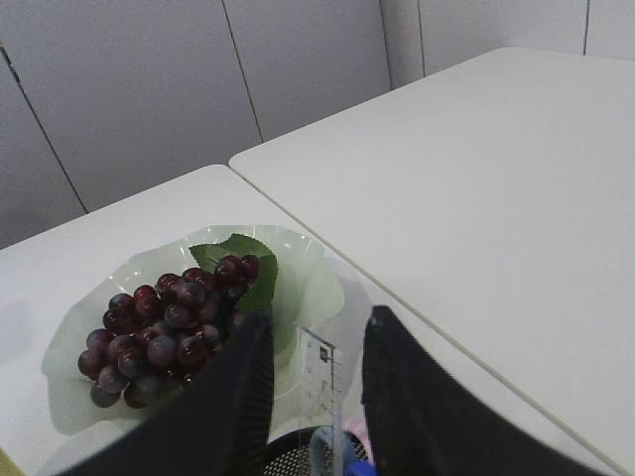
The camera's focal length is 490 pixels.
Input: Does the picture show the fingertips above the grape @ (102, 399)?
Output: yes
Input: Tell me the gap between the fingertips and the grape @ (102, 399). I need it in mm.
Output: 265 mm
